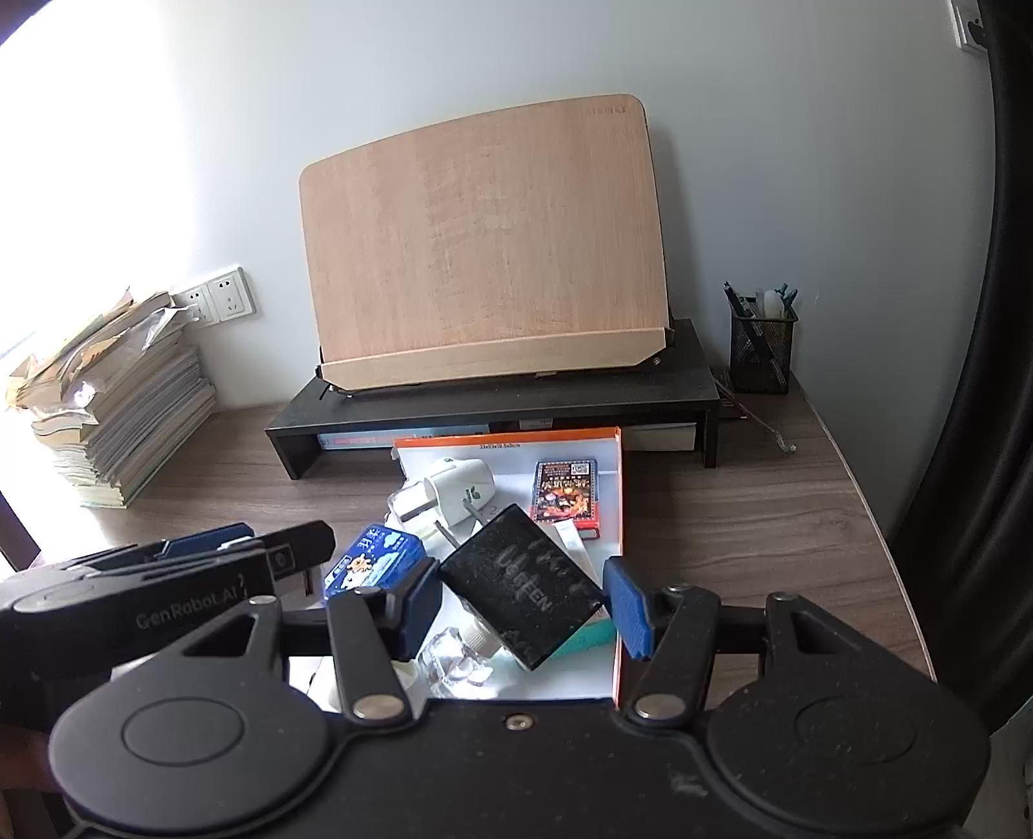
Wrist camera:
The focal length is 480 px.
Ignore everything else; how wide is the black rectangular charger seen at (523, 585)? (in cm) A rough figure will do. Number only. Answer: 4
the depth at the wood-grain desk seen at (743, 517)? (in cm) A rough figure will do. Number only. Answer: 38
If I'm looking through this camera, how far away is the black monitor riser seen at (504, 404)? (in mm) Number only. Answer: 448
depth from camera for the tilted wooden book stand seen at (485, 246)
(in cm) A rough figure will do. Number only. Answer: 45
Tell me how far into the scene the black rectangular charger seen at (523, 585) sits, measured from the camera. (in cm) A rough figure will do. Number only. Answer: 13
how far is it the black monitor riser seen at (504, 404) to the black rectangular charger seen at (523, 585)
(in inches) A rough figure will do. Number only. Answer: 13
